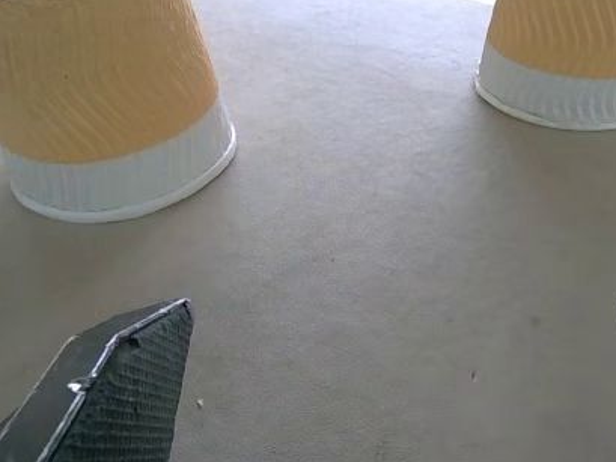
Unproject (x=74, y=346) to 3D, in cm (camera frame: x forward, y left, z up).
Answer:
(7.7, 3.0, -1.5)

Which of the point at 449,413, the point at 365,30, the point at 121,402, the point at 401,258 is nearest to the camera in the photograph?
the point at 121,402

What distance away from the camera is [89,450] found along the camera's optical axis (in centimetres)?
6.7

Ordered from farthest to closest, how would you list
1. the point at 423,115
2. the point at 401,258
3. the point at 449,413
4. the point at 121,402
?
the point at 423,115, the point at 401,258, the point at 449,413, the point at 121,402

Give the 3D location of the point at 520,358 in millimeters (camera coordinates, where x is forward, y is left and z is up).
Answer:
(144, -53, -32)

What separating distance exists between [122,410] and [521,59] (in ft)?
0.635

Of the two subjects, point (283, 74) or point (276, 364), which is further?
point (283, 74)

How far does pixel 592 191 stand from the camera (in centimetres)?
18.9

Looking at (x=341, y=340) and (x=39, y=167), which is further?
(x=39, y=167)

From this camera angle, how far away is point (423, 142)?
216mm

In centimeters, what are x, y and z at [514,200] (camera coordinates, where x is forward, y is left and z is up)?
(18.9, -6.7, 1.0)

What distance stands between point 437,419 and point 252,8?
24.3cm

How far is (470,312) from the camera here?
0.156 m

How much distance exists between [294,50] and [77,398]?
231 mm

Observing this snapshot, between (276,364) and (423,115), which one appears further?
(423,115)

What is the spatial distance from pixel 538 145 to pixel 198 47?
0.122 m

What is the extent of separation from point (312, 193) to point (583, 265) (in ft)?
0.286

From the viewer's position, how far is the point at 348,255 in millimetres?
176

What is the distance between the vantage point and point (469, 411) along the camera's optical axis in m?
0.135

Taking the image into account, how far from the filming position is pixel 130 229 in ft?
0.631

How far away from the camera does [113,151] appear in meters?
0.186

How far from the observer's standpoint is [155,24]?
176 millimetres

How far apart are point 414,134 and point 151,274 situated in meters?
0.107
